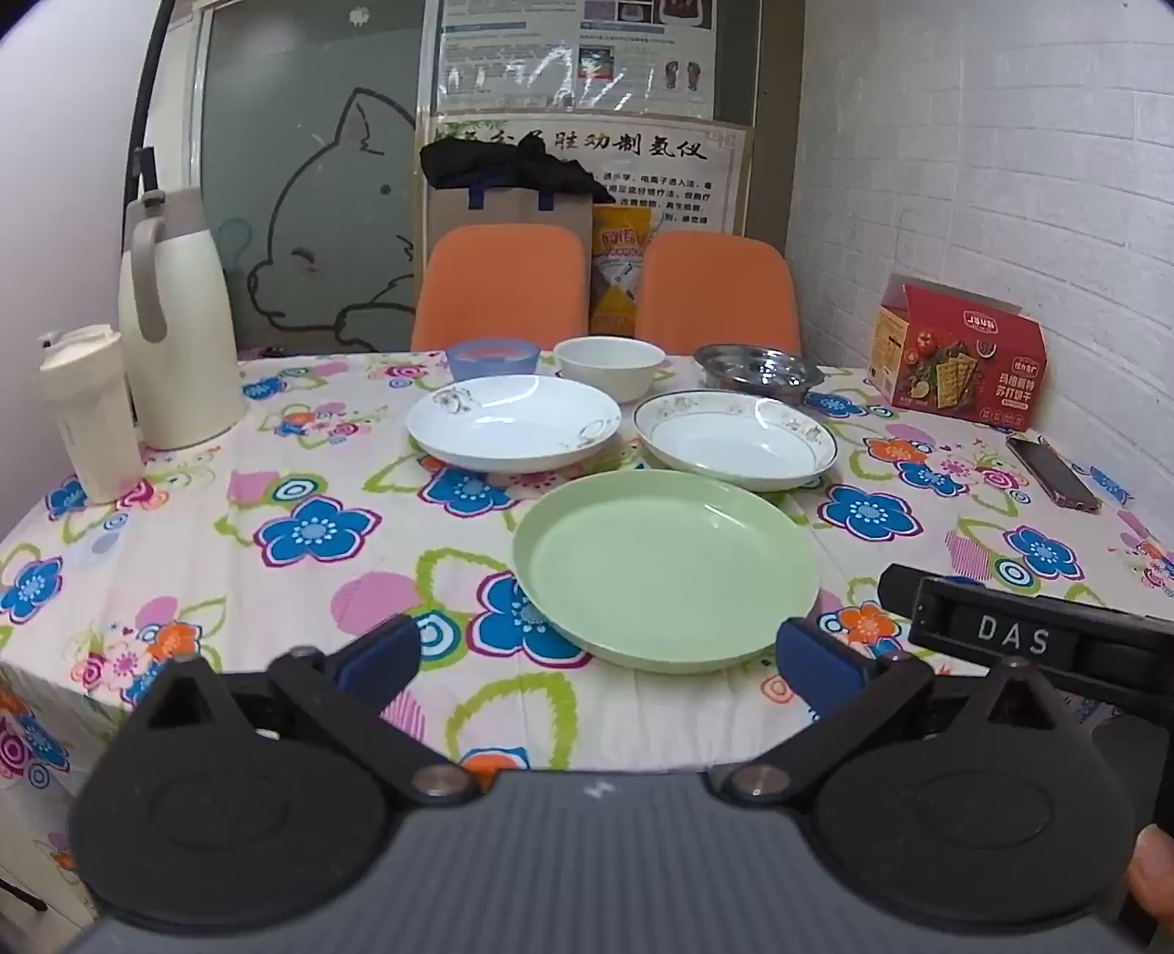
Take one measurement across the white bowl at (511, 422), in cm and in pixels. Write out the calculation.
Real size: about 17.7 cm
Opposite edges: (406, 424), (618, 424)
Size in the image = 618 - 406 = 212 px
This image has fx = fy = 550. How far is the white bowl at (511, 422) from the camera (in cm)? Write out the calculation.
Distance from the camera = focal length * real size / size in the image = 550 * 17.7 / 212 = 45.9 cm
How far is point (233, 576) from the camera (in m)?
0.285
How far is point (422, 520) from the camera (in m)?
0.358
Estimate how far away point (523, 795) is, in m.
0.056
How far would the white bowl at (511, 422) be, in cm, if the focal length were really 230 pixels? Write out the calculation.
Distance from the camera = focal length * real size / size in the image = 230 * 17.7 / 212 = 19.2 cm
